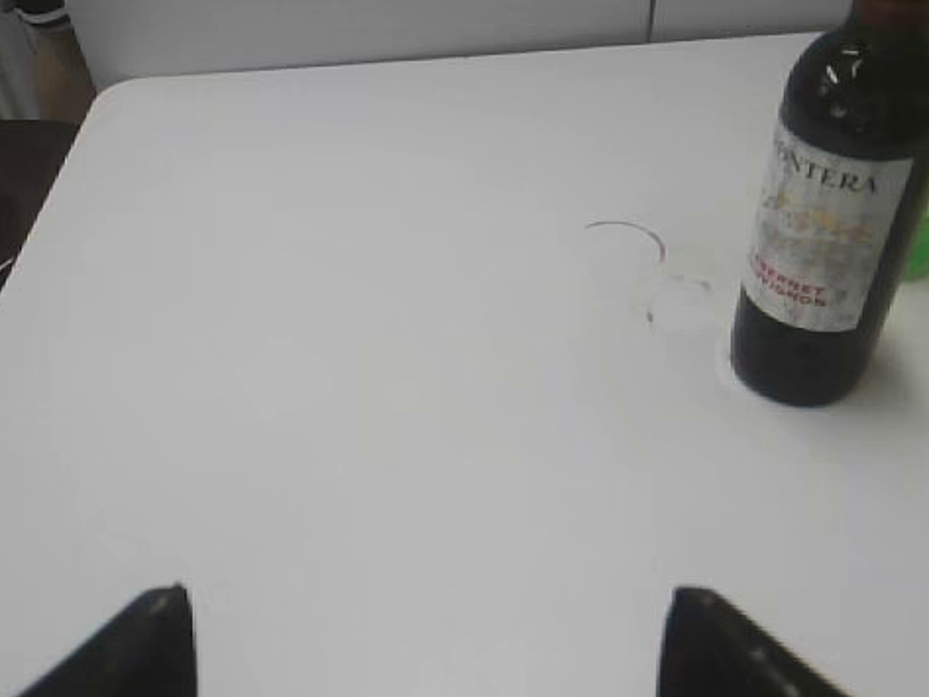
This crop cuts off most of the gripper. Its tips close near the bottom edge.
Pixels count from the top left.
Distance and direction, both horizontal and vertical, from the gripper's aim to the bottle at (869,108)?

152 mm to the right and 51 mm up.

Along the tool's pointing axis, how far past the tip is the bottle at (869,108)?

242 mm.

